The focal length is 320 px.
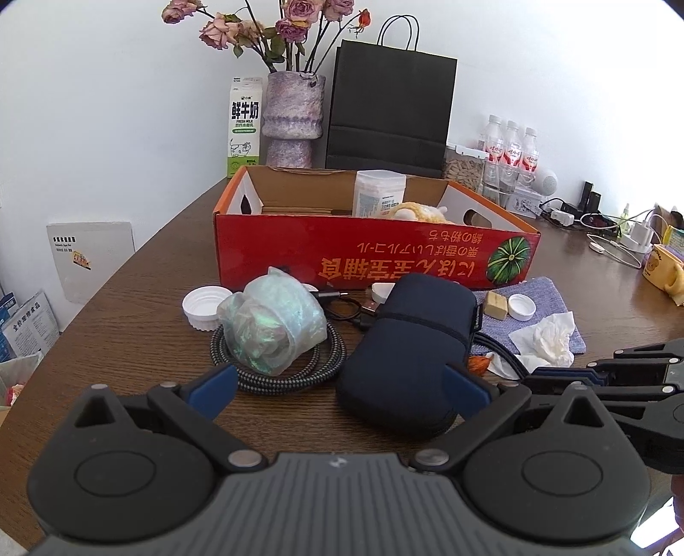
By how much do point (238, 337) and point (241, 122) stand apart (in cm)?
59.9

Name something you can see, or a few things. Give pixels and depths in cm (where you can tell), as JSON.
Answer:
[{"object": "black paper bag", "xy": [389, 107], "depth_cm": 59.8}, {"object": "coiled braided cable", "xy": [299, 368]}, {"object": "milk carton", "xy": [244, 124], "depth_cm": 61.5}, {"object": "shiny plastic bag", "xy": [269, 321], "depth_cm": 17.7}]

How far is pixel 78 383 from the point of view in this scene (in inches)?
6.26

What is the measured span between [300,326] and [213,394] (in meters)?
0.078

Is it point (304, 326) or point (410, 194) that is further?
point (410, 194)

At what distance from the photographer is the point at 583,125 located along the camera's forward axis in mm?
677

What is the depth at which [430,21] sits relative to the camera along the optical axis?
0.565m

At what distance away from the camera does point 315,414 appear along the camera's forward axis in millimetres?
179

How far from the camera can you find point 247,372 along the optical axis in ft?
0.623

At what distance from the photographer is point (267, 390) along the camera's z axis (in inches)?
7.09

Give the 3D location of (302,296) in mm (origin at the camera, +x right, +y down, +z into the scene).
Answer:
(-23, 6, 190)

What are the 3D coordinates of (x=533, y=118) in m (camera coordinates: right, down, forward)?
(0.544, -0.471, 0.683)

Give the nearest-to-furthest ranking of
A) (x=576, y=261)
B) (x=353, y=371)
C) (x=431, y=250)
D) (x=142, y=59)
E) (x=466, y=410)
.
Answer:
(x=466, y=410)
(x=353, y=371)
(x=431, y=250)
(x=576, y=261)
(x=142, y=59)

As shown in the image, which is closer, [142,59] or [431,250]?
[431,250]

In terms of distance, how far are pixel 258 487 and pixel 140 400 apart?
0.059 metres

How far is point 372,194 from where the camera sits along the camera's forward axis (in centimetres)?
37.0

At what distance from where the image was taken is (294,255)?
0.264 metres

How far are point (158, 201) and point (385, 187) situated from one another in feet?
2.350
